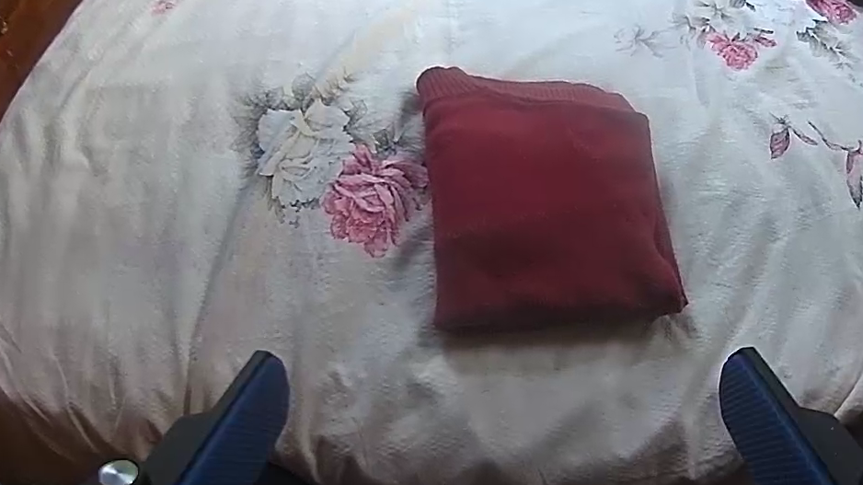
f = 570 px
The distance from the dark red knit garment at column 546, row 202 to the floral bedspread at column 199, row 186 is 36 centimeters.
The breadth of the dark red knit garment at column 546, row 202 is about 23 centimeters.
